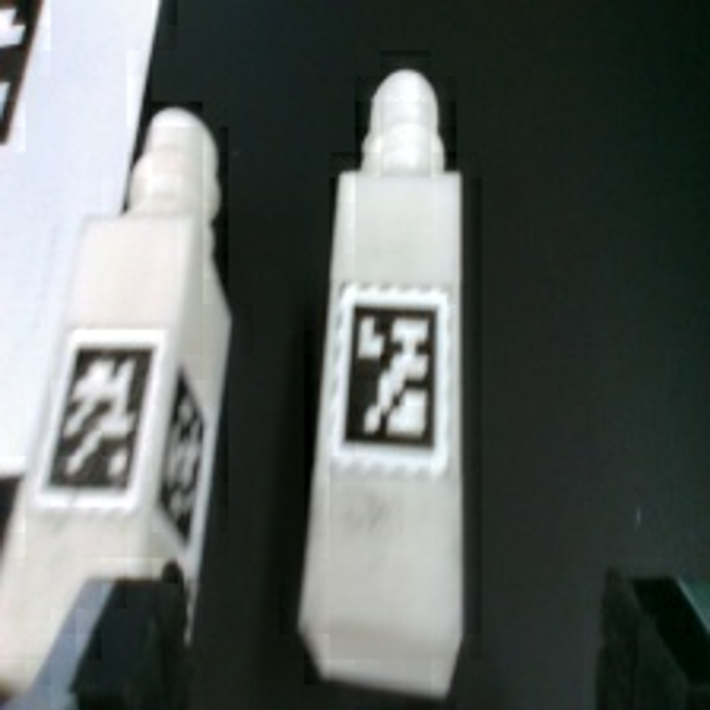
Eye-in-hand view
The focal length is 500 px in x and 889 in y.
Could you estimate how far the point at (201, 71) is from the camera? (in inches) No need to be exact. 7 inches
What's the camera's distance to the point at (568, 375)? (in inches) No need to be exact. 5 inches
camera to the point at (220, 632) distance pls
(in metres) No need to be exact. 0.13 metres
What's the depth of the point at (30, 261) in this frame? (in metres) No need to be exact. 0.16 metres
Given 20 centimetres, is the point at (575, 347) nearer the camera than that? yes
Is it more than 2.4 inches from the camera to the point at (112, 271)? yes
